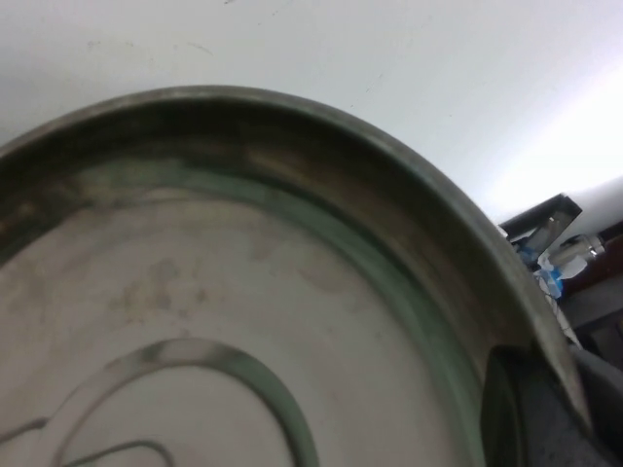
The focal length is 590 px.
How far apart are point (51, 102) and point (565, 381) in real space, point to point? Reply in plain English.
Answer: The distance separating point (51, 102) and point (565, 381) is roughly 35.8 cm.
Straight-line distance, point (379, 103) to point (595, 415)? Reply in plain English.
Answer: In the real scene, point (379, 103) and point (595, 415) are separated by 47.4 cm, point to point.
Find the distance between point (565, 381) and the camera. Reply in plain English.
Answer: Relative to the camera, point (565, 381) sits at a depth of 9.6 cm.
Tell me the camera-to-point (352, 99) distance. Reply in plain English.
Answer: Point (352, 99) lies at roughly 51.5 cm from the camera.
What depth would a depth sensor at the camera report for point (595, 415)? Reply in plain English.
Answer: Along the camera's viewing axis, point (595, 415) is 9.2 cm out.
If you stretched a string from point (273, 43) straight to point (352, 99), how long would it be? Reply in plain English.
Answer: Going straight from point (273, 43) to point (352, 99) covers 12.9 cm.
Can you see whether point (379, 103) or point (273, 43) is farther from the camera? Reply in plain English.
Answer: Comparing point (273, 43) and point (379, 103), the more distant object is point (379, 103).
